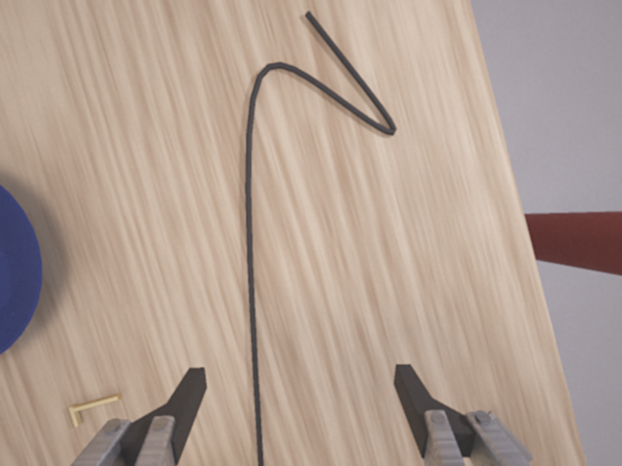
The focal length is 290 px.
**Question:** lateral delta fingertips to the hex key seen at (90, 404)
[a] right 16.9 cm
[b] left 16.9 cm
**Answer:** [b]

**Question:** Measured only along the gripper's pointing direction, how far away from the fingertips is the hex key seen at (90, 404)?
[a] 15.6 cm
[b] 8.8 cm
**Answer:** [b]

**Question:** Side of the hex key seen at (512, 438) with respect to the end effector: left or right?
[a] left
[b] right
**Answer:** [b]

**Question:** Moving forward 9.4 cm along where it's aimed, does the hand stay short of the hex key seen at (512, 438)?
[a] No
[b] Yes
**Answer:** [a]

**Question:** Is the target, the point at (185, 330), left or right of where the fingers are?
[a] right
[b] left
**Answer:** [b]

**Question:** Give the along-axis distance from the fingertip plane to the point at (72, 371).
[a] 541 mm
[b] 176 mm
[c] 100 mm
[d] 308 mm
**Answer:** [c]

